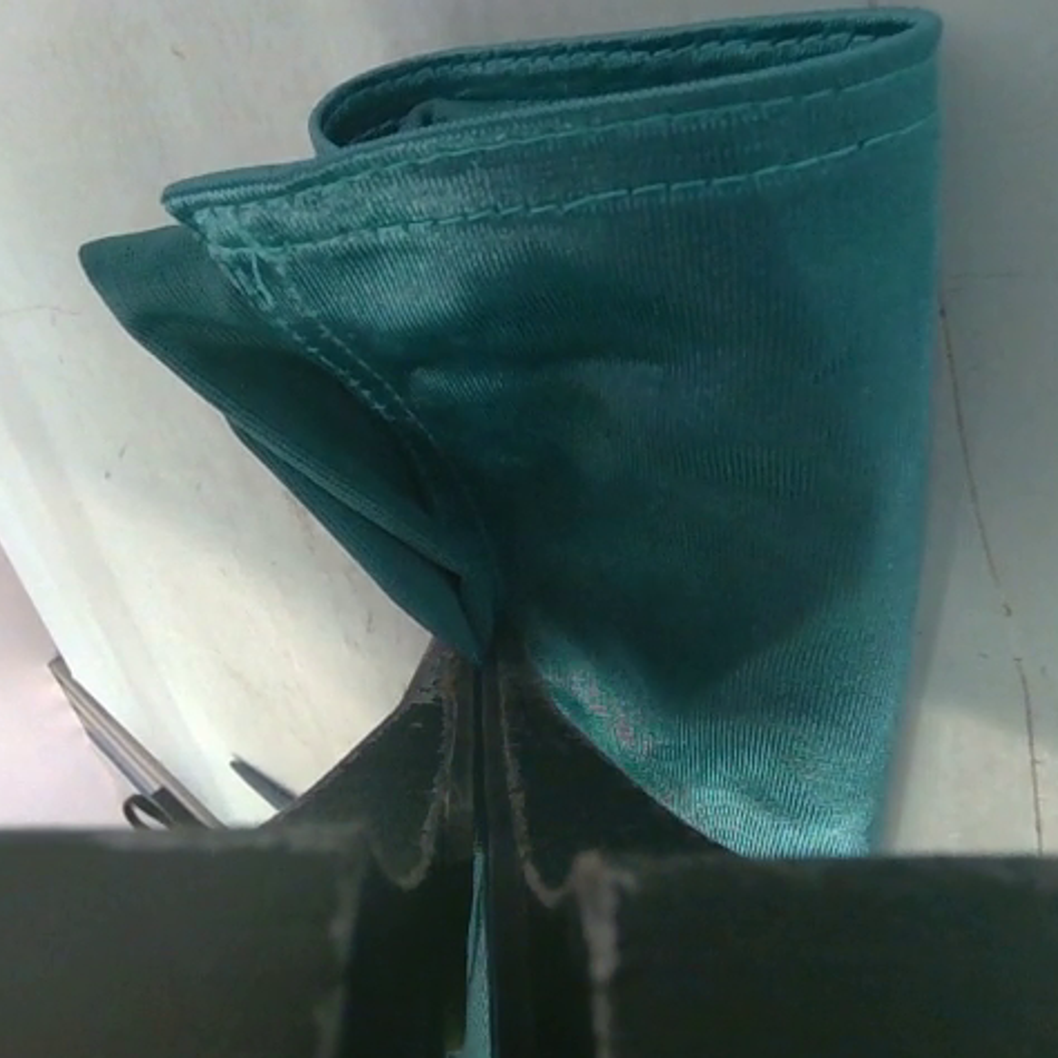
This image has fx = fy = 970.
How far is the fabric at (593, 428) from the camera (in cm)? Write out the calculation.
Real span: about 7.8 cm
Endpoints: (232, 423), (924, 434)
Apparent span = sqrt((924 - 232)^2 + (434 - 423)^2) = 692 px
Distance from the camera = focal length * real span / apparent span = 970 * 7.8 / 692 = 10.9 cm
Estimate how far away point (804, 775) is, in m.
0.126
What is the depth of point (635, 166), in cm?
8.6
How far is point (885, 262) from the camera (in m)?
0.087
